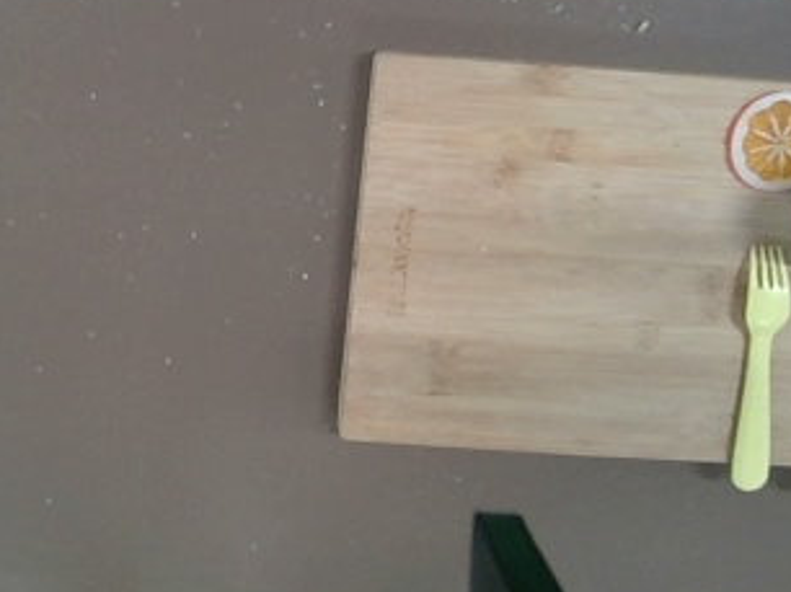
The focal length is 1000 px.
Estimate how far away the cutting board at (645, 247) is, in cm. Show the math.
Physical size ≈ 23.6 cm
Endpoints: (631, 456), (657, 74)
Size in pixels = √((657 - 631)² + (456 - 74)²) = 383 px
Distance from the camera = focal length · physical size / size in pixels = 1000 · 23.6 / 383 = 61.6 cm
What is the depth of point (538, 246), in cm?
58.0
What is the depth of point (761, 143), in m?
0.561
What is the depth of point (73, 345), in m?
0.612
